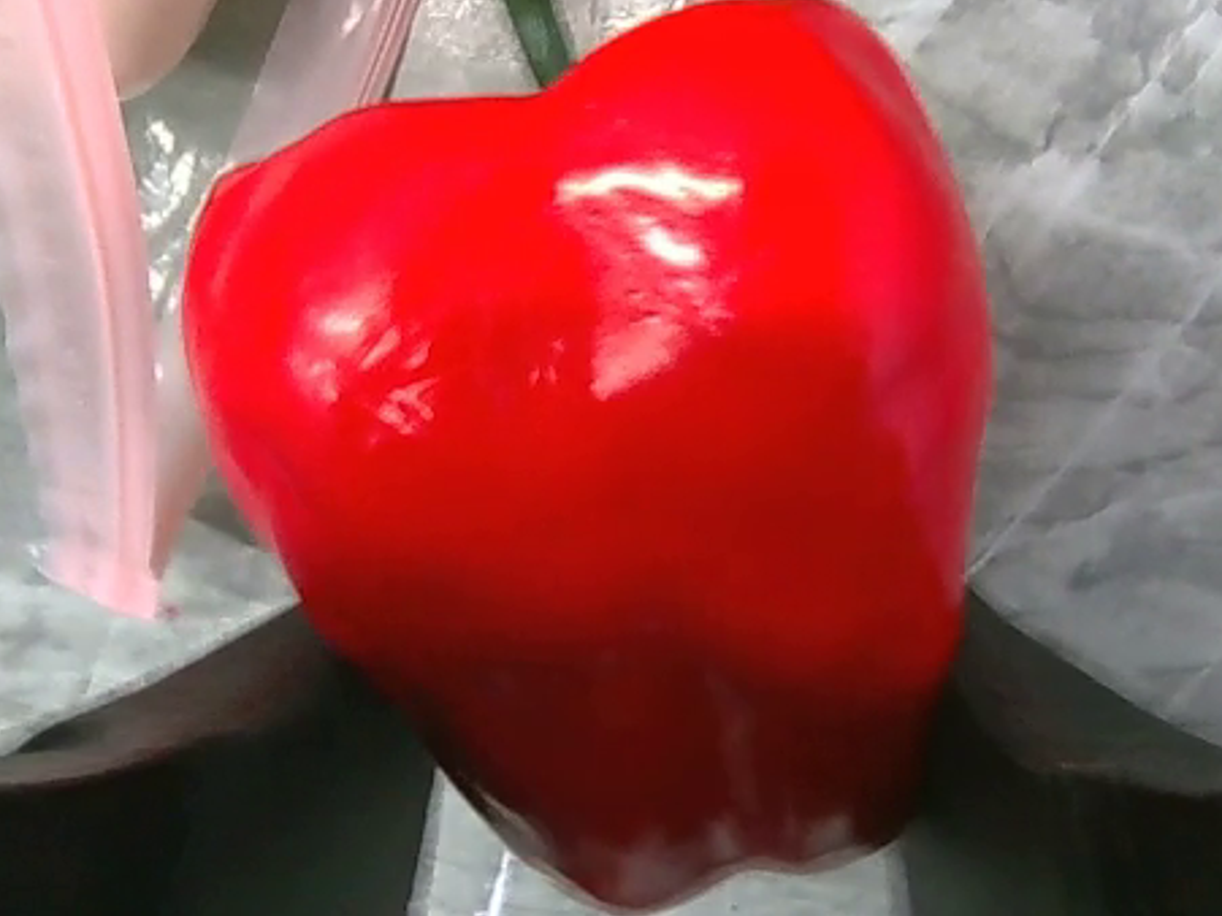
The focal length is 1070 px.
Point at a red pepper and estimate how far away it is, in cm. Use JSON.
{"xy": [616, 451], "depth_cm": 8.2}
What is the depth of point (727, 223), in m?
0.08
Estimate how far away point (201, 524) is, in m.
0.16
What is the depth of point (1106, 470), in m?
0.15
